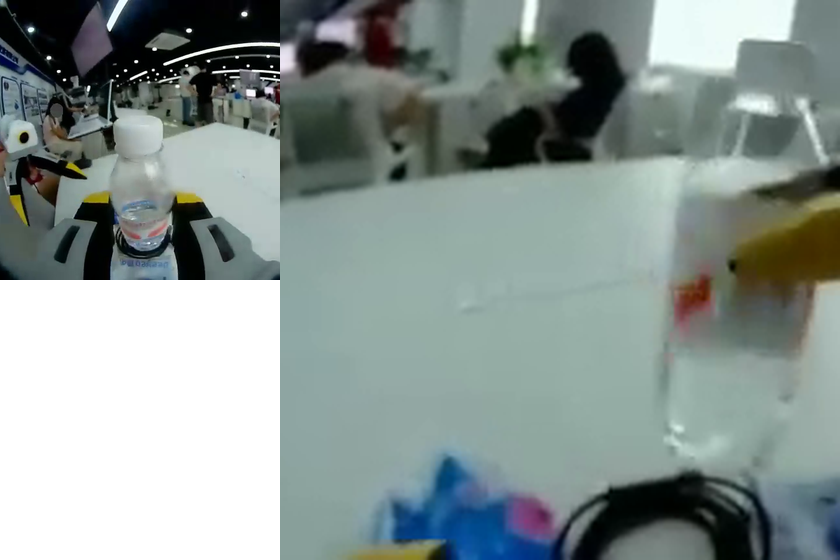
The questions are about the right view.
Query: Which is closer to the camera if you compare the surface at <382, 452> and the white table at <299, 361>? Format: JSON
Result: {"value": "surface at <382, 452>"}
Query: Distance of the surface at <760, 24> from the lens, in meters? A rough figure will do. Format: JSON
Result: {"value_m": 3.20}
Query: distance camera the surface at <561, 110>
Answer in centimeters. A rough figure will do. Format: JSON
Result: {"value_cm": 265}
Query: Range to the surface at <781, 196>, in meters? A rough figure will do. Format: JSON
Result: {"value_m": 0.18}
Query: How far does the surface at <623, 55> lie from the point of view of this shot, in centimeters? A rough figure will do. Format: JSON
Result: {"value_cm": 474}
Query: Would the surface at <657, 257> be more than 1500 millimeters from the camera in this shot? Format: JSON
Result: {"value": false}
